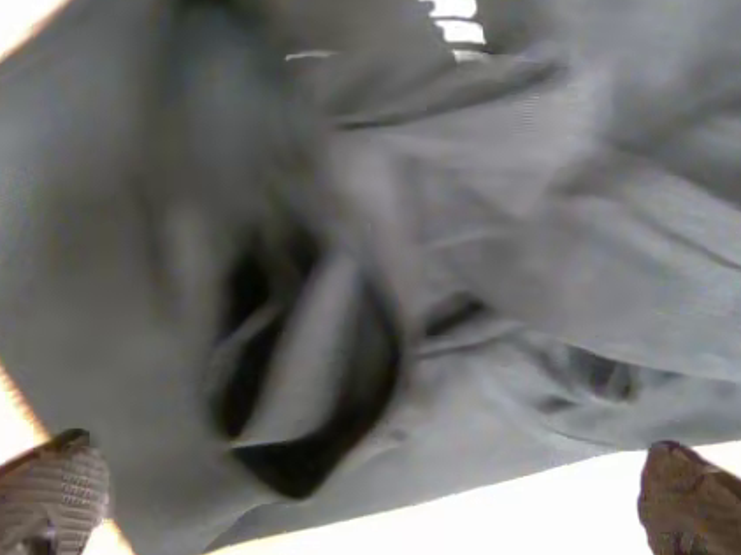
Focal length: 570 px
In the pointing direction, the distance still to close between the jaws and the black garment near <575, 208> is 4 in.
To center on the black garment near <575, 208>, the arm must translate right.
